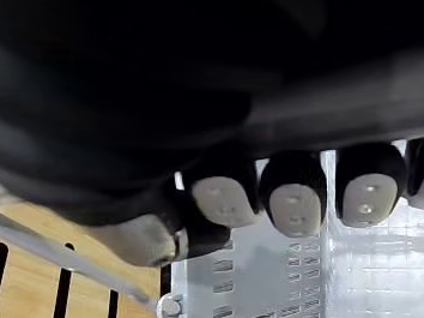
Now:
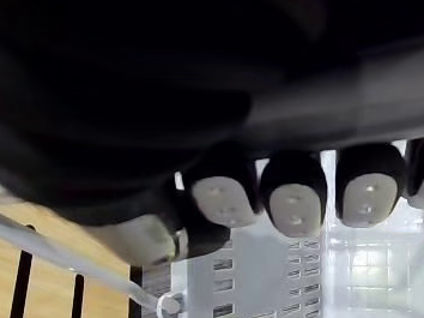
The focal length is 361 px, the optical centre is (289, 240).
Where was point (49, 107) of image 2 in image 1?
on the gripper
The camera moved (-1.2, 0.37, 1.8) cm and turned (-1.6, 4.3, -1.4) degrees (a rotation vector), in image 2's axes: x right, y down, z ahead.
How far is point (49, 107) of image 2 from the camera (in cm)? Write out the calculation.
In image 1: it moves with the camera, so can't triangulate
Depth: about 5.0 cm
